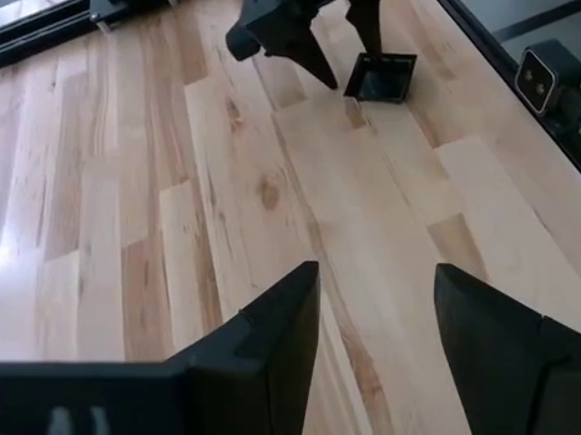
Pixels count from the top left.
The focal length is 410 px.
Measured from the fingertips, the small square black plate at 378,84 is 13.2 in away.
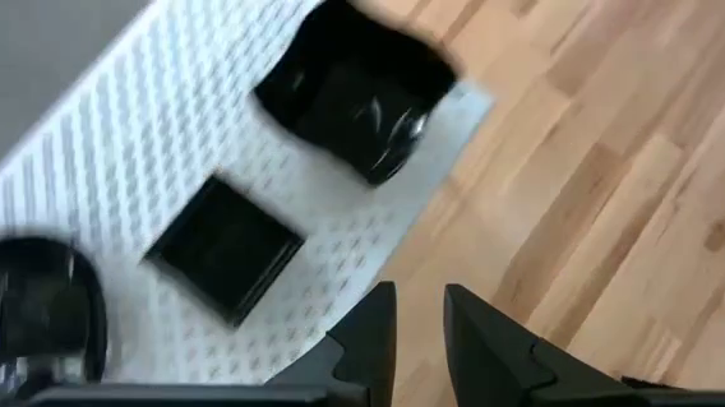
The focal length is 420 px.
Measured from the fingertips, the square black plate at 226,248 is 5.9 in away.
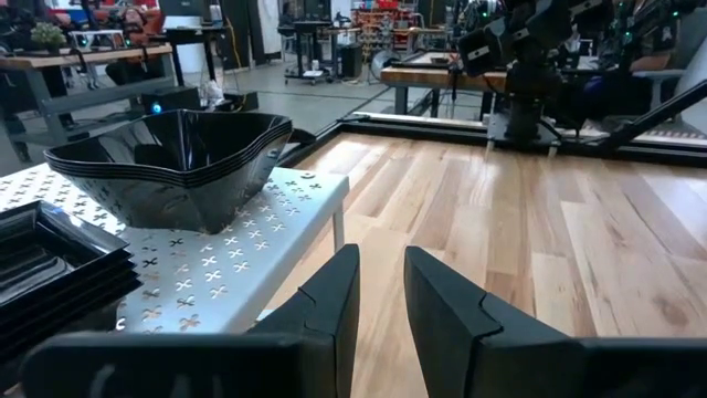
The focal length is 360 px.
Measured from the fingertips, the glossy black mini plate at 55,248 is 4.7 in away.
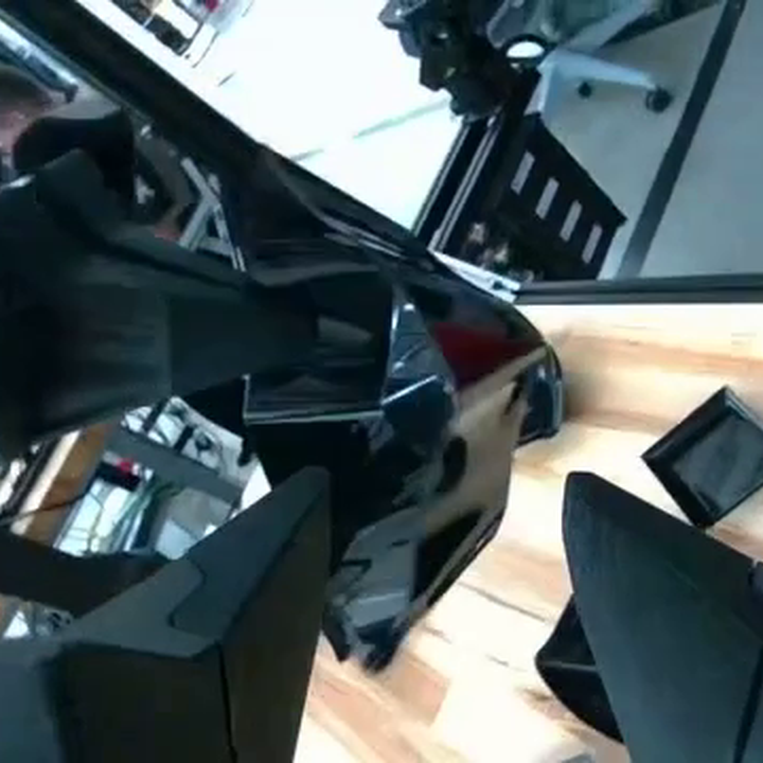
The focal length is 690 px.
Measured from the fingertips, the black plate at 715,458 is 12.3 in away.
